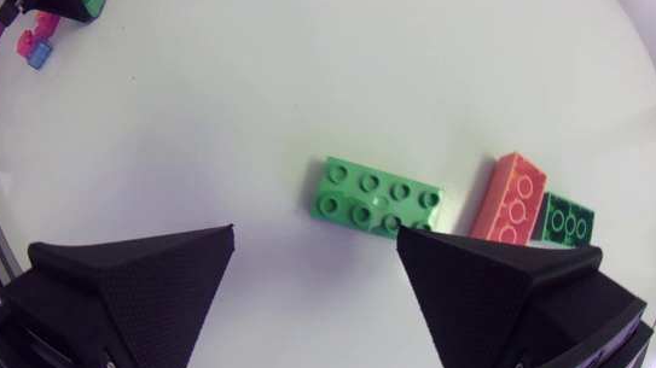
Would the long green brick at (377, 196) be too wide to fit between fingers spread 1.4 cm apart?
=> Yes.
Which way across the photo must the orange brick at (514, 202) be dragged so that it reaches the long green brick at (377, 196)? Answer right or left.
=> Left.
